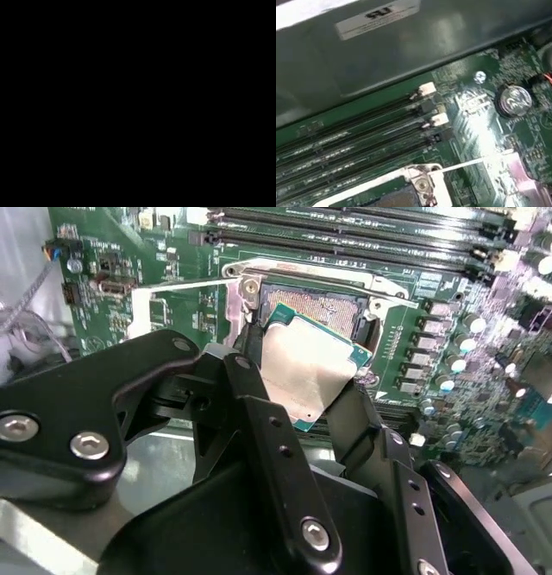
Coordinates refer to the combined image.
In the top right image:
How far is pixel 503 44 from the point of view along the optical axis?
235 mm

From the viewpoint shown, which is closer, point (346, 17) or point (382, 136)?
point (346, 17)

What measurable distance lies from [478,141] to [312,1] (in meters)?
0.171

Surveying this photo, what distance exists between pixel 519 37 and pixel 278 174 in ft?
0.607

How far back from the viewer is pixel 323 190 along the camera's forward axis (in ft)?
0.672

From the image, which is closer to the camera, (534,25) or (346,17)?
(346,17)

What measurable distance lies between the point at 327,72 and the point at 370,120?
70 mm

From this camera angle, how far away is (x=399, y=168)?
0.212 meters

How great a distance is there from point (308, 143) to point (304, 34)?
0.393ft

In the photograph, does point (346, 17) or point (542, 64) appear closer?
point (346, 17)

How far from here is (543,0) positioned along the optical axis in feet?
0.608

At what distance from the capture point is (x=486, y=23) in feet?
0.605

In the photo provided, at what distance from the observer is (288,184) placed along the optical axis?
0.202m

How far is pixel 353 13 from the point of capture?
0.105 meters

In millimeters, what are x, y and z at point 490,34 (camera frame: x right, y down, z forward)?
(46, -42, 212)

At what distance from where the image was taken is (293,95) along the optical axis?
162 mm

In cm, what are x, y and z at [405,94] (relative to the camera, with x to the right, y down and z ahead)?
(-0.6, -0.6, 22.0)
